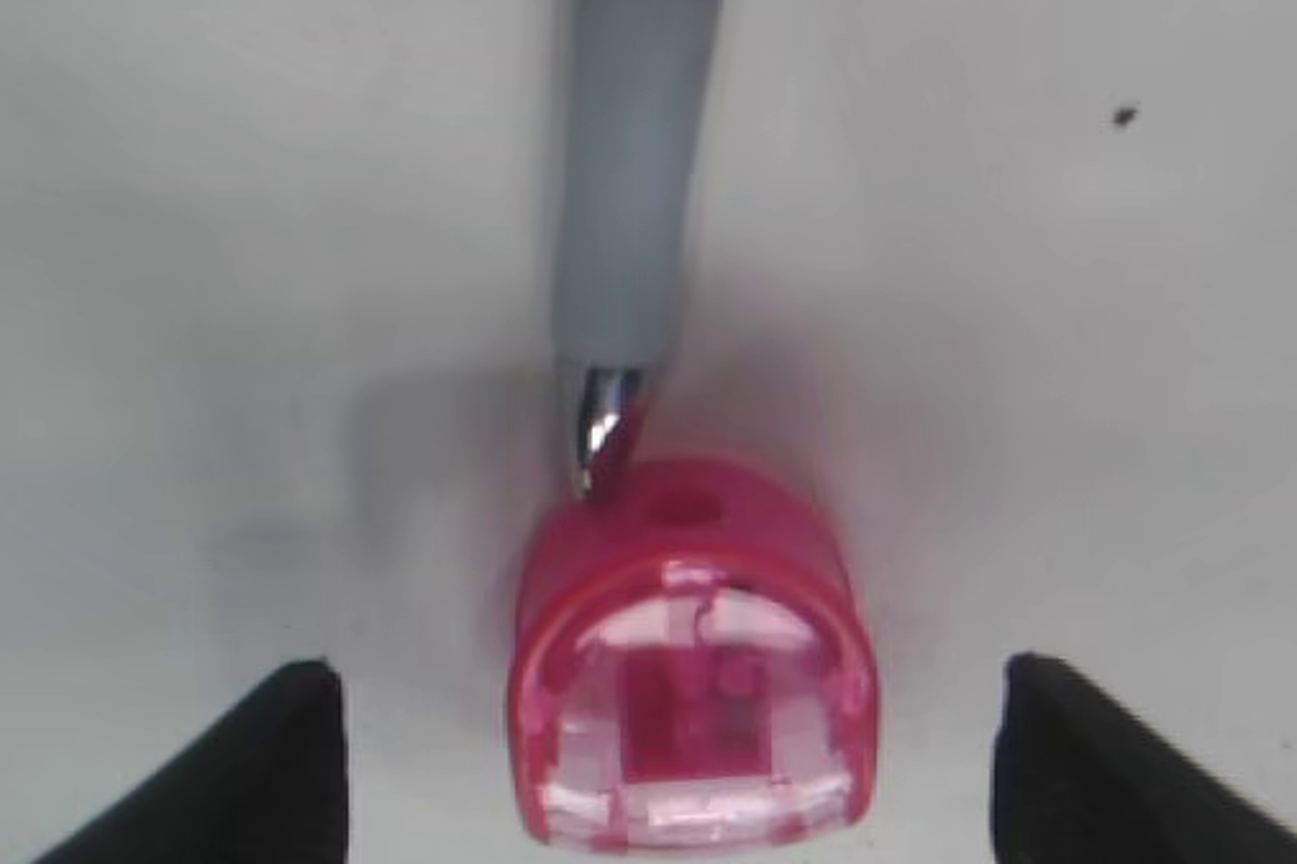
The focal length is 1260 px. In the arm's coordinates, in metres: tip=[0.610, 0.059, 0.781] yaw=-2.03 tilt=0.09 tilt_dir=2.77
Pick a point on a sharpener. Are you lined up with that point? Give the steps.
Sharpener: at (693, 678)
Where the gripper would land: (673, 750)
Gap right in the image ≈ 0.001 m
Gap up in the image ≈ 0.008 m
Image right, in the arm's axes = (cos(yaw), sin(yaw)) = (cos(-2.03), sin(-2.03)) = (-0.443, -0.896)
Image up, in the arm's axes = (-sin(yaw), cos(yaw)) = (0.896, -0.443)
Move = gap right × image right + gap up × image up = 0.001 × (-0.443, -0.896) + 0.008 × (0.896, -0.443) = (0.007, -0.004) m
Goal = tip + move = (0.610, 0.059) + (0.007, -0.004) = (0.617, 0.055) m
Distance to move = √(0.007² + (-0.004)²) = 0.008 m
Lined up (within 0.02 m)? 0.008 < 0.02, so yes
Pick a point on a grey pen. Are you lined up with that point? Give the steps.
Grey pen: at (636, 155)
Where the gripper would land: (673, 750)
Gap right in the image ≈ -0.004 m
Gap up in the image ≈ 0.056 m
Image right, in the arm's axes = (cos(yaw), sin(yaw)) = (cos(-2.03), sin(-2.03)) = (-0.443, -0.896)
Image up, in the arm's axes = (-sin(yaw), cos(yaw)) = (0.896, -0.443)
Move = gap right × image right + gap up × image up = -0.004 × (-0.443, -0.896) + 0.056 × (0.896, -0.443) = (0.052, -0.021) m
Goal = tip + move = (0.610, 0.059) + (0.052, -0.021) = (0.662, 0.038) m
Distance to move = √(0.052² + (-0.021)²) = 0.056 m
Lined up (within 0.02 m)? 0.056 ≥ 0.02, so no
